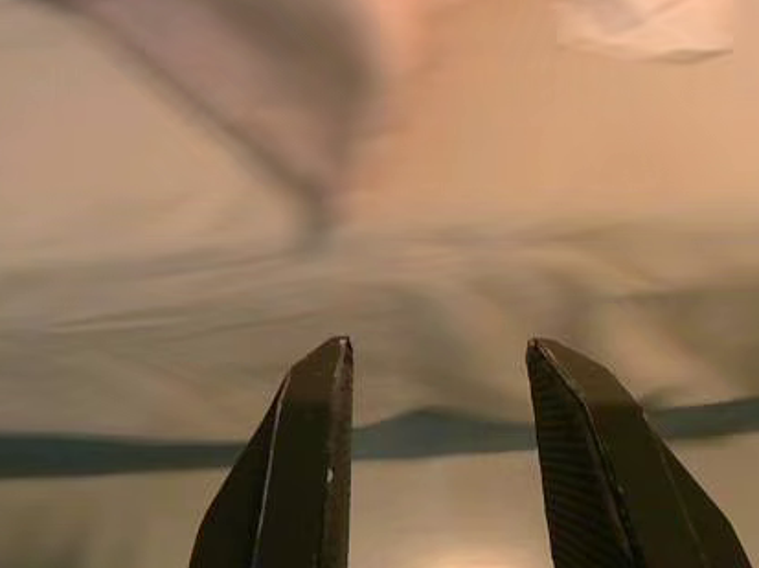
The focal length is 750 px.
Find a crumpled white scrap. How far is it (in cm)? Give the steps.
Pixel: (653, 8)
Opposite edges: (555, 8), (732, 8)
Apparent size = 732 − 555 = 177 px
Physical size ≈ 11.2 cm
Depth = focal length × physical size / apparent size = 750 × 11.2 / 177 = 47.5 cm
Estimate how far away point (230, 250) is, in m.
0.375
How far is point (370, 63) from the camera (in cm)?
31.8
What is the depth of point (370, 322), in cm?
40.6
